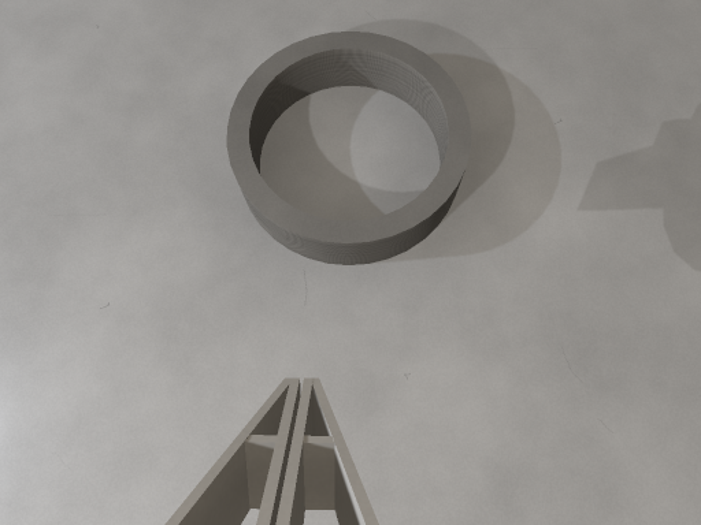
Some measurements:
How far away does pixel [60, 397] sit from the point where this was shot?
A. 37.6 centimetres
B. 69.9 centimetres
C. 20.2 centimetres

C

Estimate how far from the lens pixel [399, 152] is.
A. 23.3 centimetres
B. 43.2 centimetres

A

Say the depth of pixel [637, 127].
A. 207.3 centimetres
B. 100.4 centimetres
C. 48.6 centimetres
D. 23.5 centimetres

D

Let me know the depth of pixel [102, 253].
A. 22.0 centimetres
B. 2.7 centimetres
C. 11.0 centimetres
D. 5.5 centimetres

A

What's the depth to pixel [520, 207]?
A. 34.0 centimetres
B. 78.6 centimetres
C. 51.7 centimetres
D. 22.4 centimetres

D

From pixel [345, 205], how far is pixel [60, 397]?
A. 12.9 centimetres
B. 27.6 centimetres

A

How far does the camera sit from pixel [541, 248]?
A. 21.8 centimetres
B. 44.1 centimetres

A

